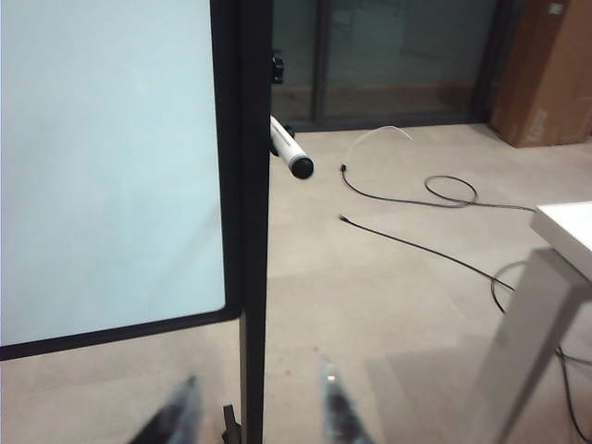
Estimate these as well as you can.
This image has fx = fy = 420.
camera range to the whiteboard seen at (111, 166) = 0.29 metres
the whiteboard seen at (111, 166) side relative to gripper (left/right) = left
forward distance from fingertips along the approach axis to the pen seen at (289, 153) = 0.19 metres
